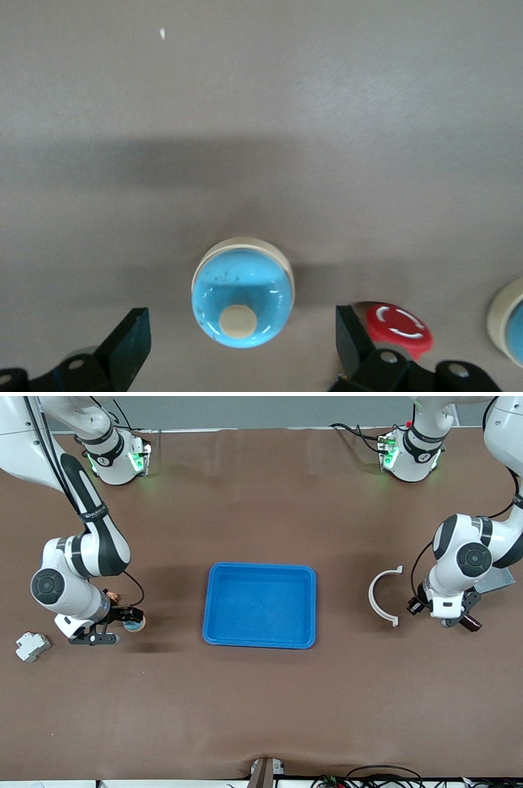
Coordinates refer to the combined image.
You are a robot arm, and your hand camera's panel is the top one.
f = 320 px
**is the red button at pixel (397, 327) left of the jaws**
No

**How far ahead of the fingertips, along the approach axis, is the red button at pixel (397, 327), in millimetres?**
The red button at pixel (397, 327) is 16 millimetres ahead.

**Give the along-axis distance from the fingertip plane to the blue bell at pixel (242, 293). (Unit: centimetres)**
The blue bell at pixel (242, 293) is 0.6 centimetres ahead.

